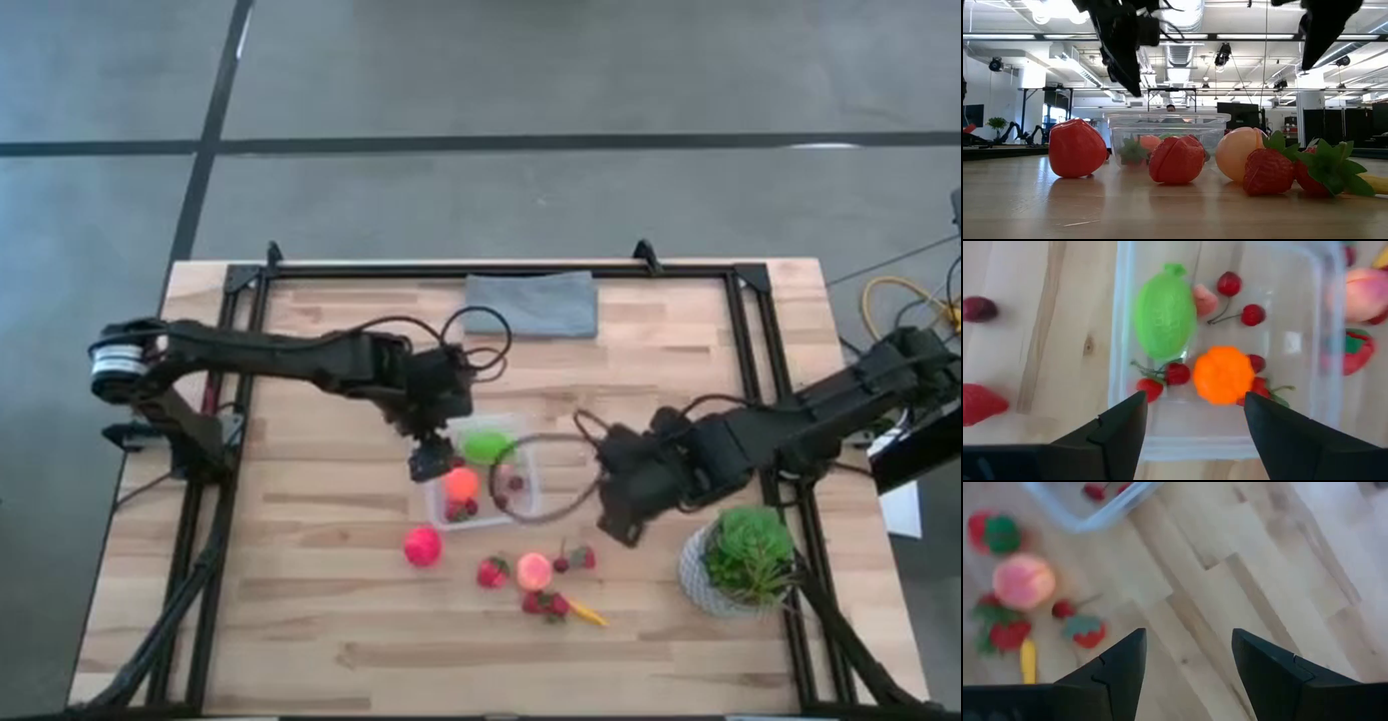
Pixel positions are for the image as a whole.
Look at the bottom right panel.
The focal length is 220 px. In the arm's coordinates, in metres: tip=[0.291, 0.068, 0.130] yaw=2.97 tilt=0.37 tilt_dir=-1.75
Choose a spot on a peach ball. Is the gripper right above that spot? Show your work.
Peach ball: pixel (1023, 581)
Spot straight below the gripper: (1183, 617)
Offset right in the picture: about -0.152 m
Offset up in the picture: about 0.037 m
Picture right, in the arm's axes = (cos(yaw), sin(yaw)) = (cos(2.97), sin(2.97)) = (-0.985, 0.171)
Picture up, in the arm's axes = (-sin(yaw), cos(yaw)) = (-0.171, -0.985)
Move = offset right * picture right + offset up * picture up = -0.152 * (-0.985, 0.171) + 0.037 * (-0.171, -0.985) = (0.143, -0.062) m
New position = tip + move = (0.291, 0.068) + (0.143, -0.062) = (0.434, 0.006) m
Distance to move = sqrt(0.143^2 + (-0.062)^2) = 0.156 m
Lined up (within 0.02 m)? 0.156 >= 0.02, so no
